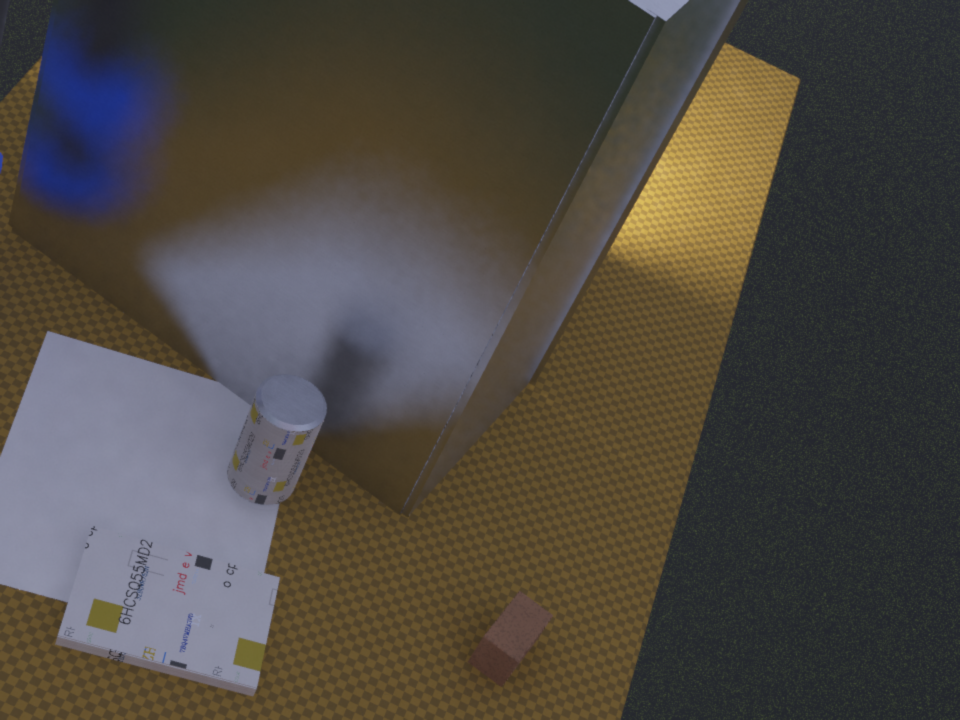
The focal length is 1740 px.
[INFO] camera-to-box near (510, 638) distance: 158 cm
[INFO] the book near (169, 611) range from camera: 151 cm
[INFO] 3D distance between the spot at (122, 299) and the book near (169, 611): 36 cm
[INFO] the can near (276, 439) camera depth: 156 cm
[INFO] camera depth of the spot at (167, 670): 148 cm
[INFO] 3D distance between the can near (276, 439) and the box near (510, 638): 28 cm
